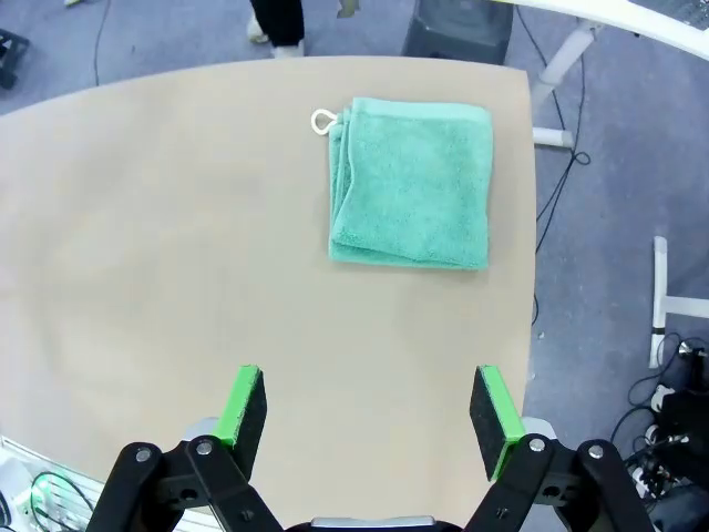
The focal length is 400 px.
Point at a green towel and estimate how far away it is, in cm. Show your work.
Location: (410, 163)
Edges: (330, 179), (487, 187)
Size in the image = sqrt((487 - 330)**2 + (187 - 179)**2) = 157 px
Physical size ~ 17.2 cm
Depth = focal length * physical size / size in the image = 400 * 17.2 / 157 = 43.8 cm
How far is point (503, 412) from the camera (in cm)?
10.9
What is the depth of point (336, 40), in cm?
134.7
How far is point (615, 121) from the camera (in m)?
1.265
